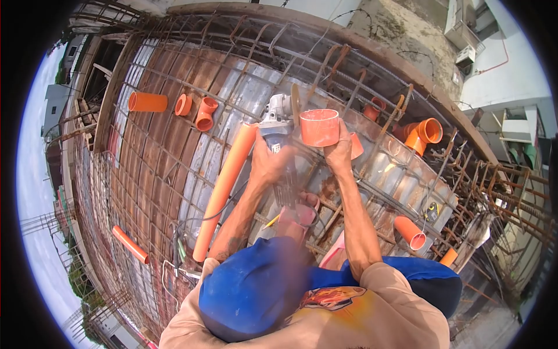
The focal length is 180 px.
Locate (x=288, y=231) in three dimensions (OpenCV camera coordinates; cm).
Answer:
(-0.5, 16.2, 52.1)

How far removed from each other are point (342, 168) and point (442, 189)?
520 mm

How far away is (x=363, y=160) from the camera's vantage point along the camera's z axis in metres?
0.541

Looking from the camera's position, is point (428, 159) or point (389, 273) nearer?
point (389, 273)

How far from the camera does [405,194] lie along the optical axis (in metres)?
0.537

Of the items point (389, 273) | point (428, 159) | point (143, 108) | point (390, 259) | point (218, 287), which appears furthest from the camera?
point (428, 159)

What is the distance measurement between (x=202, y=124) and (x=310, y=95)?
0.410 m

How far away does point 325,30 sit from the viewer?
443 millimetres

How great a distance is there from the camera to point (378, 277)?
0.850ft

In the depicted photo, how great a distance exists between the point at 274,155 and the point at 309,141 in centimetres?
7.6

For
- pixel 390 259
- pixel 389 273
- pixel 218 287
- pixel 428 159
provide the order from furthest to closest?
pixel 428 159 → pixel 390 259 → pixel 389 273 → pixel 218 287

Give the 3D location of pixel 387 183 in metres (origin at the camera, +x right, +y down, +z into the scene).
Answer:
(0.336, 0.021, 0.557)

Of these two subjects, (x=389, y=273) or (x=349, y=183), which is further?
(x=349, y=183)

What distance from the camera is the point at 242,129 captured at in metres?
0.498

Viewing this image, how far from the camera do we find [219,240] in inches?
12.99

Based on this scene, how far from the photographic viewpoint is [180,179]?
2.296 ft

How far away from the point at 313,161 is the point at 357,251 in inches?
12.49

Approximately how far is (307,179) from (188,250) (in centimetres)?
72.5

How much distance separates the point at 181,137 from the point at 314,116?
0.612m

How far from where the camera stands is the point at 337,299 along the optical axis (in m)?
0.224

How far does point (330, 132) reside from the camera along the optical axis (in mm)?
338

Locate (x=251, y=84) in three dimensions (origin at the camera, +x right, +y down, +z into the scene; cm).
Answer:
(-13.9, -33.2, 57.4)
